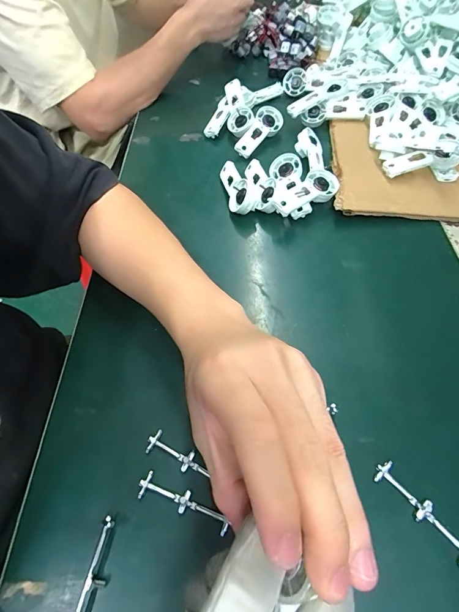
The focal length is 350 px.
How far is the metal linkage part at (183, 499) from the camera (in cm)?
24.6
